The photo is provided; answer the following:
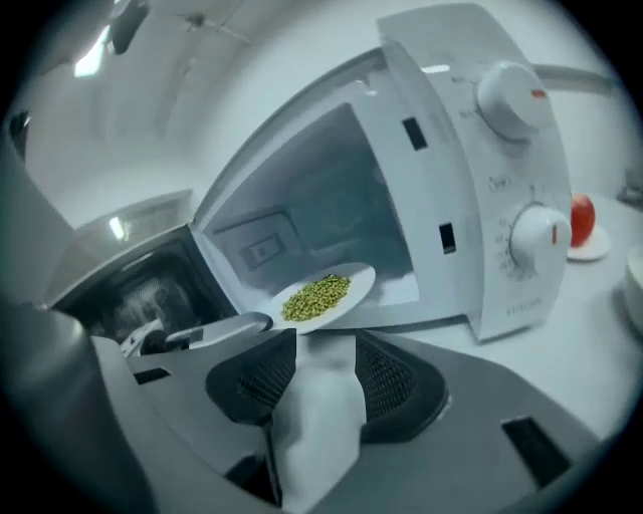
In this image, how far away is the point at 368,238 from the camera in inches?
14.73

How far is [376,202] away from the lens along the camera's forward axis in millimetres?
330

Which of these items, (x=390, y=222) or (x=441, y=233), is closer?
(x=441, y=233)

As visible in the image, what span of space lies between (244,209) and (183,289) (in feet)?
0.594

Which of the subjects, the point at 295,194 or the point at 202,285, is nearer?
the point at 202,285

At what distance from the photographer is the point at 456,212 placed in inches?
3.30

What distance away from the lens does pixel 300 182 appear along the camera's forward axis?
32.8cm

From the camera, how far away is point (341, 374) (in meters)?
0.138

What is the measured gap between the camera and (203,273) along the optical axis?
0.226 metres

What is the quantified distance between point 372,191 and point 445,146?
0.879 feet

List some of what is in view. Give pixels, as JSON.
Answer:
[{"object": "saucer", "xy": [592, 247]}, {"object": "plate", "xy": [361, 277]}]

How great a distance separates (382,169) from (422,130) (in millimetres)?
39

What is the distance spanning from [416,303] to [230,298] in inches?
11.37

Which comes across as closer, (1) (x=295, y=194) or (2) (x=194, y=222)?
(2) (x=194, y=222)

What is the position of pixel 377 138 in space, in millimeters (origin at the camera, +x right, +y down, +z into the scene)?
(39, -84, 88)

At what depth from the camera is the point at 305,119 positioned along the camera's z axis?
0.319 ft

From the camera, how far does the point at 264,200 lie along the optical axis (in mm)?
293

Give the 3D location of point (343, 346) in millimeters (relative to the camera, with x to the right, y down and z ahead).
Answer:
(26, 111, 173)
